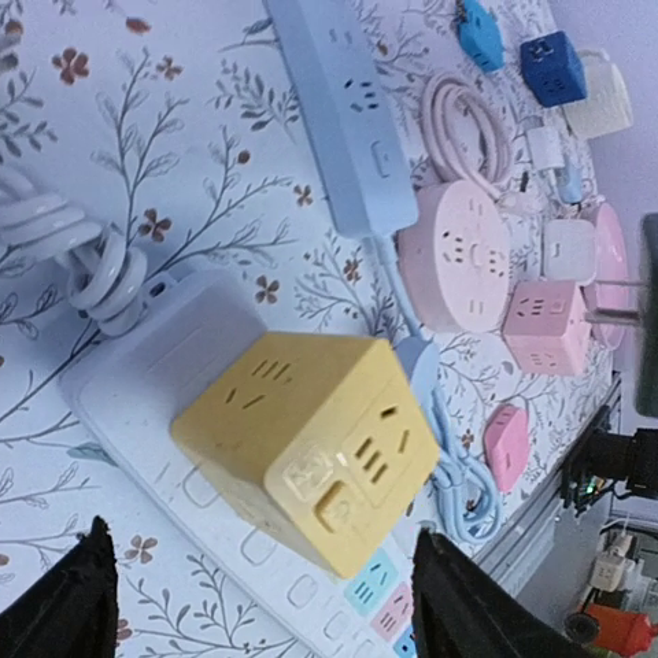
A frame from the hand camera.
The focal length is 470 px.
Input: Is the distance from the gripper's pointing line to the yellow cube adapter at most 3.5 cm? True or false?
Output: True.
Input: Determine if the white power strip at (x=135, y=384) sits right or left of the yellow cube adapter in the picture.
Output: Left.
Input: Would a 1 cm advance of the gripper leave its fingertips short of the spot where they're even with the yellow cube adapter? True or false?
Output: True.
